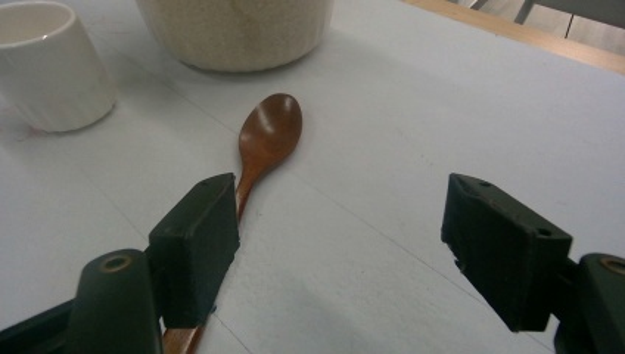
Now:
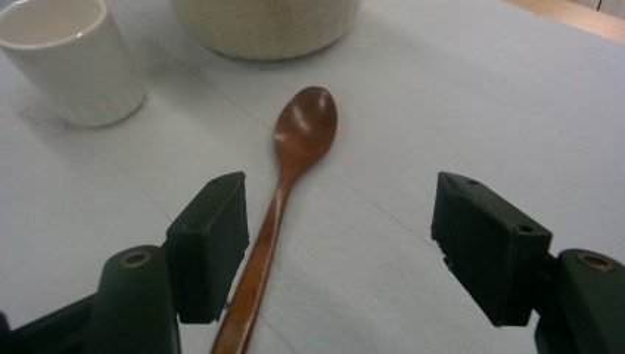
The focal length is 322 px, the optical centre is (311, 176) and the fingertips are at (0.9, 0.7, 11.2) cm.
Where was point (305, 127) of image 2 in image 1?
[270, 129]
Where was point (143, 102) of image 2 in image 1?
[112, 110]
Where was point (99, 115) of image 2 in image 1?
[64, 120]
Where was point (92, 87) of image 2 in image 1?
[56, 90]
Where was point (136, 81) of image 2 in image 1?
[105, 89]
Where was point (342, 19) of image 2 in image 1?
[309, 34]
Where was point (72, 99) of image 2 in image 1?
[36, 102]
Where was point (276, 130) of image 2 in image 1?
[241, 134]
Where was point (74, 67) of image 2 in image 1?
[37, 68]
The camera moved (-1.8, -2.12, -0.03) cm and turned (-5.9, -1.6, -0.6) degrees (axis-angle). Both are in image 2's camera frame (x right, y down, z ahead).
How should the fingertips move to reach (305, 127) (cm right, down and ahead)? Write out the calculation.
Match in image 1: (270, 129)
Lens distortion: small
Corrected for the turn = (270, 129) rotated by (5.9, 1.6, 0.6) degrees = (279, 94)
Parallax in y = 94 - 127 = -33 px
Pixels from centre = 94 - 176 = -82 px
Depth = (focal length × move down - pixels from centre × move ahead) / parallax = (322 × (-2.12) - (-82) × (-0.03)) / (-33) = (-682.64 - 2.46) / (-33) = -685.1 / (-33) = 20.8 cm
Right of the camera = (x - centre x) × depth / focal length = (305 - 311) × 20.8 / 322 = -0.4 cm
Down from the camera = (y - centre y) × depth / focal length = (127 - 176) × 20.8 / 322 = -3.2 cm
From the fingertips = (right, down, depth) - fingertips = (-0.4, -3.2, 20.8) - (0.9, 0.7, 11.2) = (-1.3, -3.9, 9.6) cm
Between the fingers? no
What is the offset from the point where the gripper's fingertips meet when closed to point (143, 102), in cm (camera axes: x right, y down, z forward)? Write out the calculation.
Match in image 1: (112, 110)
Lens distortion: small
Corrected for the turn = (112, 110) rotated by (5.9, 1.6, 0.6) degrees = (120, 74)
Parallax in y = 74 - 102 = -28 px
Pixels from centre = 74 - 176 = -102 px
Depth = (focal length × move down - pixels from centre × move ahead) / parallax = (322 × (-2.12) - (-102) × (-0.03)) / (-28) = (-682.64 - 3.06) / (-28) = -685.7 / (-28) = 24.5 cm
Right of the camera = (x - centre x) × depth / focal length = (143 - 311) × 24.5 / 322 = -12.8 cm
Down from the camera = (y - centre y) × depth / focal length = (102 - 176) × 24.5 / 322 = -5.6 cm
From the fingertips = (right, down, depth) - fingertips = (-12.8, -5.6, 24.5) - (0.9, 0.7, 11.2) = (-13.7, -6.3, 13.3) cm
Between the fingers? no
